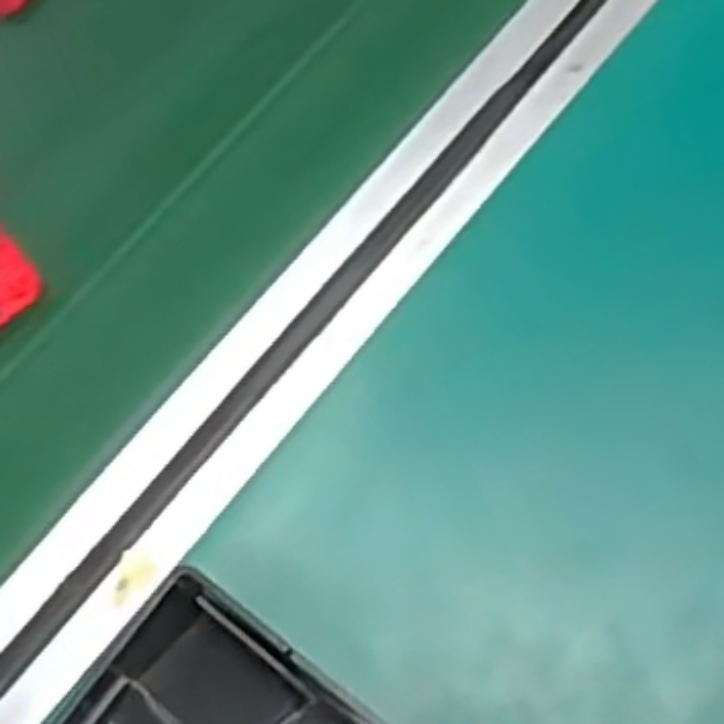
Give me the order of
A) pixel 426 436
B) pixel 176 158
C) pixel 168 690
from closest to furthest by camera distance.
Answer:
pixel 168 690
pixel 426 436
pixel 176 158

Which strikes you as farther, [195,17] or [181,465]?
[195,17]

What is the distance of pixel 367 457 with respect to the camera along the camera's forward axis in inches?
16.39

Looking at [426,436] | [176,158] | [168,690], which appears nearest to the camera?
[168,690]

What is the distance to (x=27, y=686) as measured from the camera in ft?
1.302

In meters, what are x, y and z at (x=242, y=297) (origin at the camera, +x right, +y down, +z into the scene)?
(-0.043, -0.023, 0.456)

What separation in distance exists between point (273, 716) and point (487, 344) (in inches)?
5.65

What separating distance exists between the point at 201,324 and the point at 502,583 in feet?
0.458

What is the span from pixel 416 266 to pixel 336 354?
4.3cm

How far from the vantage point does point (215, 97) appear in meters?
0.471

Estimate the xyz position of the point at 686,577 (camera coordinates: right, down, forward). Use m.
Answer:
(0.103, 0.068, 0.412)

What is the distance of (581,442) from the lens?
42.6 centimetres

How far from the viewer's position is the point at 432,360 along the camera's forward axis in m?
0.432

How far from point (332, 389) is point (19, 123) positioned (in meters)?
0.160

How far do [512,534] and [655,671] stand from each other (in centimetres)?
5.9

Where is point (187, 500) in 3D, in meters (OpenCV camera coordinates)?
(-0.057, 0.045, 0.415)

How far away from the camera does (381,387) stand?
42.6 cm

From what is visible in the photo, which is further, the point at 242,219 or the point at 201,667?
the point at 242,219

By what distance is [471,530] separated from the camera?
16.29 inches

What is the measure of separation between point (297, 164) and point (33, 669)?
0.647 ft

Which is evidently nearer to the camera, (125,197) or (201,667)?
(201,667)

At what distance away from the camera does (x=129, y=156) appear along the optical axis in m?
0.464

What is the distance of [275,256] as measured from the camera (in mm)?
458
